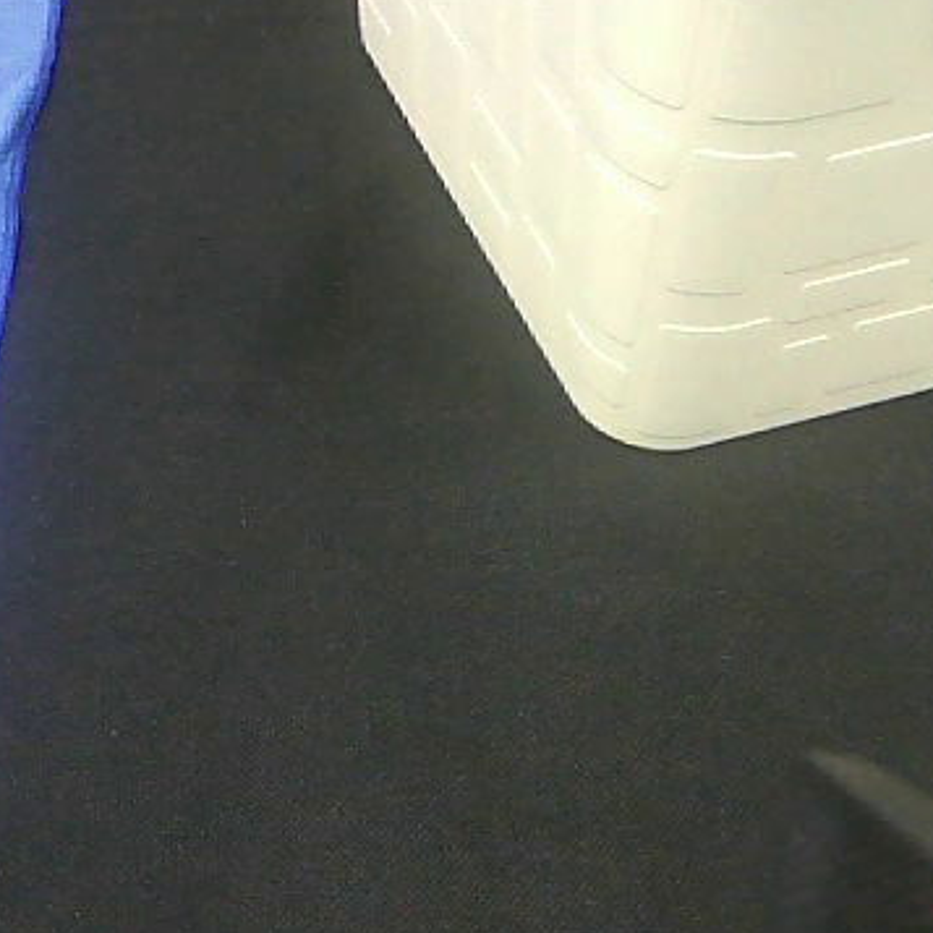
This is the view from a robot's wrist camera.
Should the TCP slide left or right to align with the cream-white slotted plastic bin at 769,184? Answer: right
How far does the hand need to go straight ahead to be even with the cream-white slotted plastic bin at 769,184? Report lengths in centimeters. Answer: 24.8
